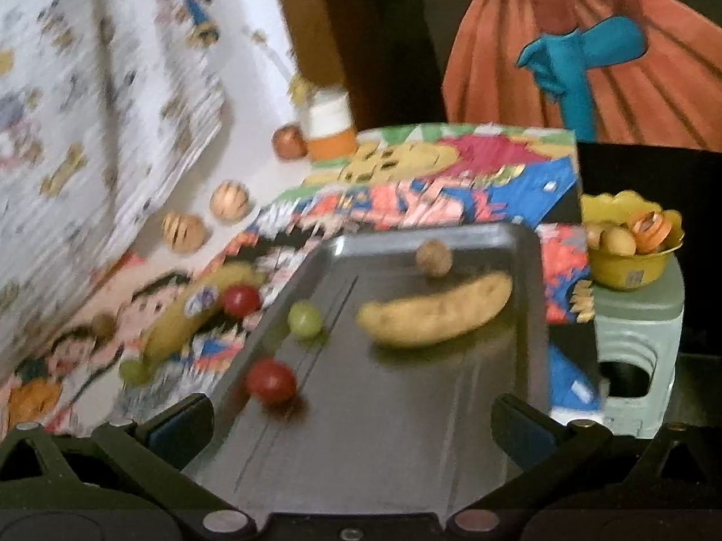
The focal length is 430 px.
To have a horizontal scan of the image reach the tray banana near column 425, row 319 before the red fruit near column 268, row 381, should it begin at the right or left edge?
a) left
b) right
b) right

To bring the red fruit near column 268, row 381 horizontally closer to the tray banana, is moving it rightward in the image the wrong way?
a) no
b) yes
a) no

